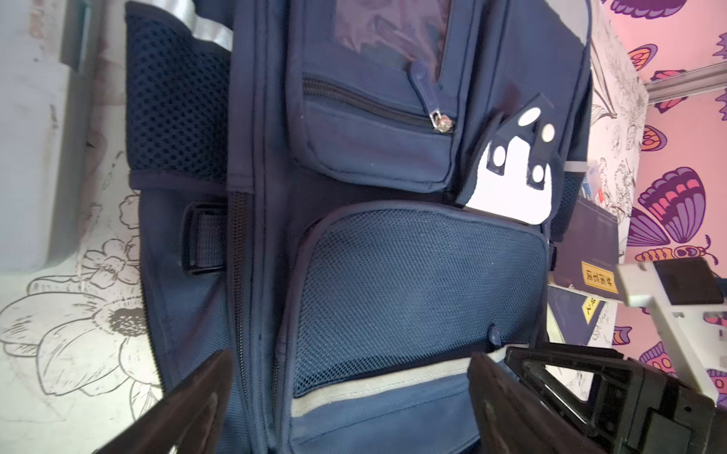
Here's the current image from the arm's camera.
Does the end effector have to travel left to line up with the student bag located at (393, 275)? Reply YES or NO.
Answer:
NO
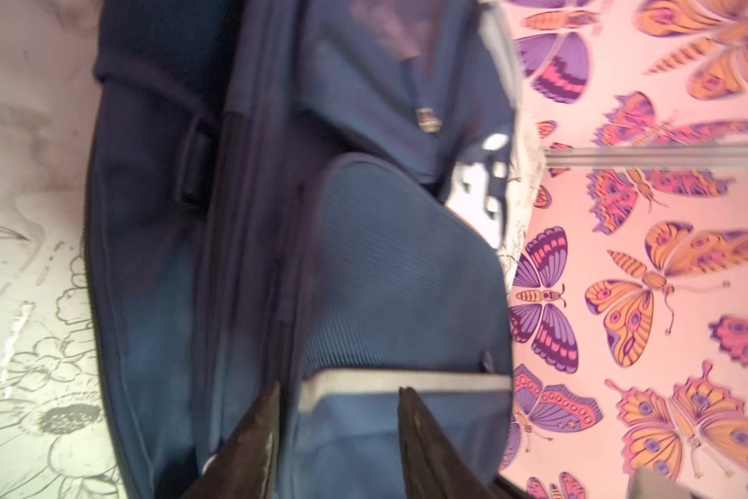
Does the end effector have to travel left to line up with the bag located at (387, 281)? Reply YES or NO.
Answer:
NO
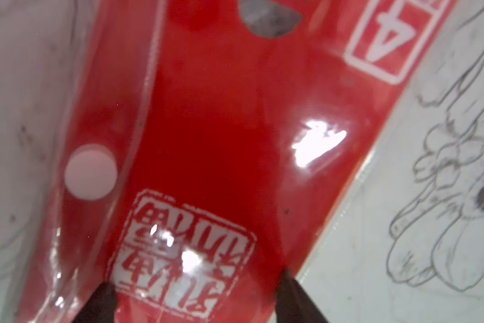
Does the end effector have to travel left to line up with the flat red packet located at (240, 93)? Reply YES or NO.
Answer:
NO
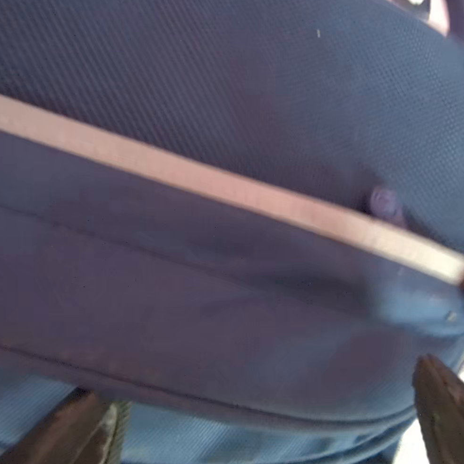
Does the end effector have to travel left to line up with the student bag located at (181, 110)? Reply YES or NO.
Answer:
YES
